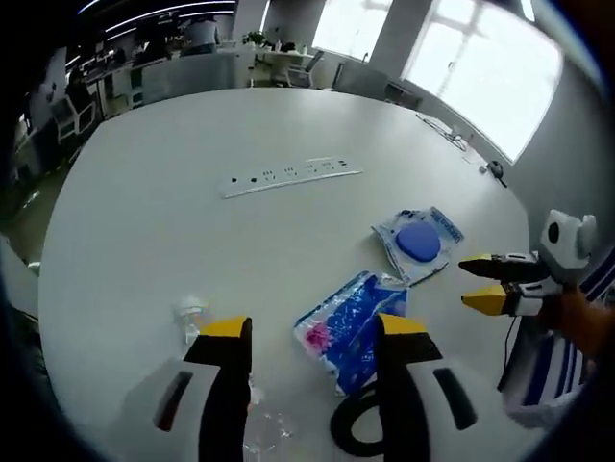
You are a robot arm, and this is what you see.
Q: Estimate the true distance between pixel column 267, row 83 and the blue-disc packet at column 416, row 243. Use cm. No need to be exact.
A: I'd say 408 centimeters.
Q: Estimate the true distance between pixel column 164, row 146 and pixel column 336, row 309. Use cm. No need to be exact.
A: I'd say 46 centimeters.
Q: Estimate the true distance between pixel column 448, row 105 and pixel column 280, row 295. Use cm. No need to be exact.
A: I'd say 256 centimeters.
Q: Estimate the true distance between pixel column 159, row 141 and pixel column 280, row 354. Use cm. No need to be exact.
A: I'd say 49 centimeters.
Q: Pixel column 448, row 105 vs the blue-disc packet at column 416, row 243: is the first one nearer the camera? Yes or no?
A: No.
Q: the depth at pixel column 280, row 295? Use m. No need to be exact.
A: Depth: 0.22 meters.
